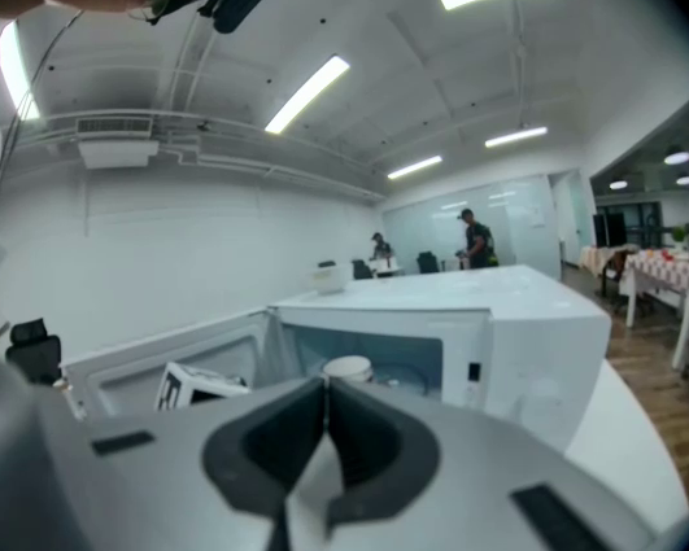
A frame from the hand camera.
(1) Which is farther away in this picture, the point near (347, 371) or the spot at pixel (406, 285)?
Solution: the spot at pixel (406, 285)
(2) What is the Euclidean distance between the point near (347, 371) and the spot at pixel (424, 199), in m?
Solution: ~5.58 m
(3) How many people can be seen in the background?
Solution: Two people can be seen in the background.
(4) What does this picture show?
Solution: A wide-angle view from just behind a gripper facing an open white appliance that looks like a microwave, with people in the background of a bright room.
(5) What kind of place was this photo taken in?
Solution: It was taken indoors, in a white-walled room that looks like an office or workshop.
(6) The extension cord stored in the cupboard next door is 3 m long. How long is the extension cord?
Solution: 3 m
(7) Is the gap between the camera and the spot at pixel (415, 357) smaller than 0.2 m?
Solution: no
(8) The spot at pixel (219, 300) — depth, in m?
Solution: ~2.52 m
